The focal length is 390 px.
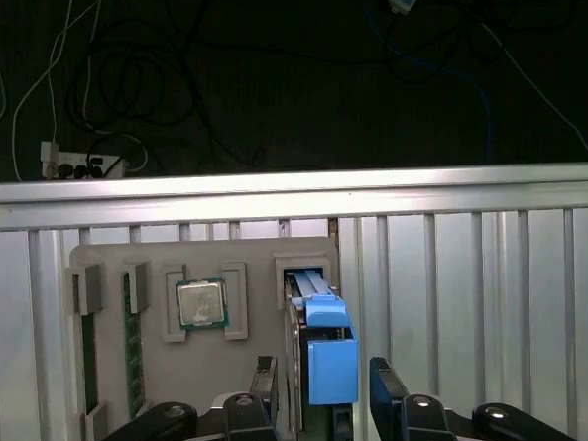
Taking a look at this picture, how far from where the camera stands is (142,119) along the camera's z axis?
1.131 meters

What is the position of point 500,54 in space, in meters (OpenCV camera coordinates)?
(0.618, -0.499, 1.157)

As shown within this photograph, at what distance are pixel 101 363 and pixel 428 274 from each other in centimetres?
27.1

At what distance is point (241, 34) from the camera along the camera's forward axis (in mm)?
1128

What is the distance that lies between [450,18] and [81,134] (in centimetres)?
113.2

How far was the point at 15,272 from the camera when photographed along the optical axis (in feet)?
1.018

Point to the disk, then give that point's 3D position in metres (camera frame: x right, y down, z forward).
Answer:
[330,356], at (0.015, 0.056, 0.160)

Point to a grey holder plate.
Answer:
(249,375)

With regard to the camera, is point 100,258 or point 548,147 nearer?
point 100,258

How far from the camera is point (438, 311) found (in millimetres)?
321

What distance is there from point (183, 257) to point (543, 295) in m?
0.299

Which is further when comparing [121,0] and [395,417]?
[121,0]

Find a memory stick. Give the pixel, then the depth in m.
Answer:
(132, 345), 0.289 m

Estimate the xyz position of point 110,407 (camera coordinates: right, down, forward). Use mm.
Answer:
(-144, 147, 307)

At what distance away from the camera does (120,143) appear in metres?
1.132

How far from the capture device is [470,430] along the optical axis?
0.339ft

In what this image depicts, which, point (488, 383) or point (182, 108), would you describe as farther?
point (182, 108)

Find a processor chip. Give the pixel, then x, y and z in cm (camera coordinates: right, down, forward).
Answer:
[202,302], at (-6.9, 6.2, 29.6)

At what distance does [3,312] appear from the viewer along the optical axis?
0.310m

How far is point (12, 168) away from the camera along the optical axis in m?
1.134

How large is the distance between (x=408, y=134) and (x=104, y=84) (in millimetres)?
893
